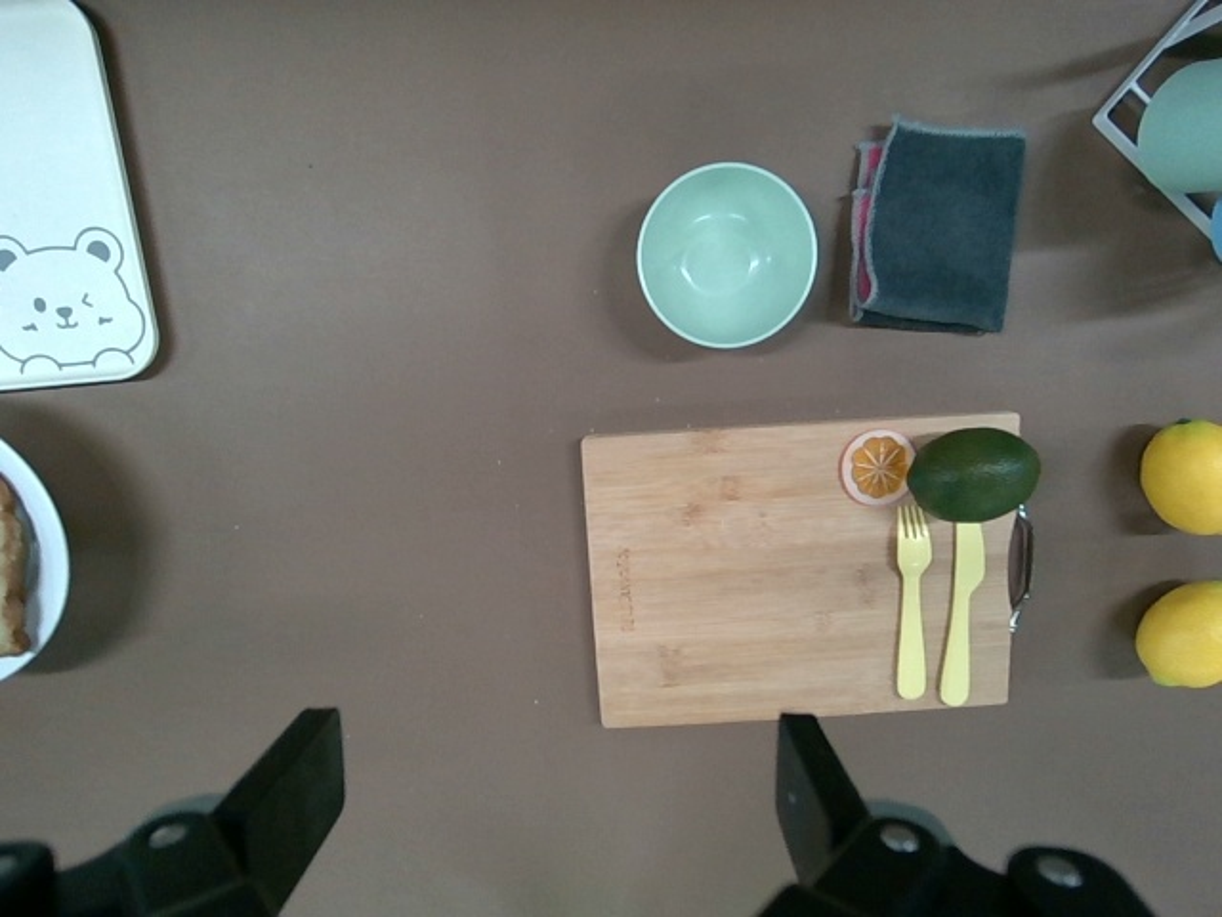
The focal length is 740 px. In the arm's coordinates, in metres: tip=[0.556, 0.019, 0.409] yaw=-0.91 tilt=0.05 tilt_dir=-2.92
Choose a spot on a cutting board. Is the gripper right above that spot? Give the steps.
Cutting board: at (745, 583)
Going straight down, the gripper lands at: (606, 457)
Error right in the picture ≈ 0.107 m
Error up in the picture ≈ -0.101 m
Picture right, in the arm's axes = (cos(yaw), sin(yaw)) = (cos(-0.91), sin(-0.91)) = (0.614, -0.790)
Picture up, in the arm's axes = (-sin(yaw), cos(yaw)) = (0.790, 0.614)
Move = error right * picture right + error up * picture up = 0.107 * (0.614, -0.790) + (-0.101) * (0.790, 0.614) = (-0.014, -0.147) m
New position = tip + move = (0.556, 0.019) + (-0.014, -0.147) = (0.542, -0.128) m
Length of the move = sqrt((-0.014)^2 + (-0.147)^2) = 0.148 m
Lined up (within 0.02 m)? 0.148 >= 0.02, so no
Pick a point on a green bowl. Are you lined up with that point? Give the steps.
Green bowl: at (728, 249)
Going straight down, the gripper lands at: (606, 457)
Error right in the picture ≈ 0.090 m
Error up in the picture ≈ 0.150 m
Picture right, in the arm's axes = (cos(yaw), sin(yaw)) = (cos(-0.91), sin(-0.91)) = (0.614, -0.790)
Picture up, in the arm's axes = (-sin(yaw), cos(yaw)) = (0.790, 0.614)
Move = error right * picture right + error up * picture up = 0.090 * (0.614, -0.790) + 0.150 * (0.790, 0.614) = (0.174, 0.021) m
New position = tip + move = (0.556, 0.019) + (0.174, 0.021) = (0.730, 0.040) m
Length of the move = sqrt(0.174^2 + 0.021^2) = 0.175 m
Lined up (within 0.02 m)? 0.175 >= 0.02, so no
